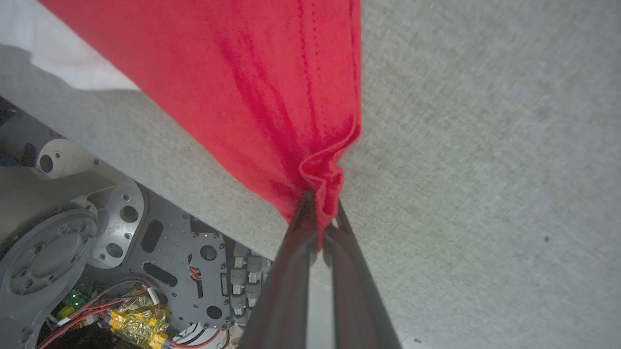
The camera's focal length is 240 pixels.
(1) Camera-to-pixel 431,304 range, in meters? Round it. Use a full sentence.
Solution: The estimated depth of pixel 431,304 from the camera is 0.12 m.
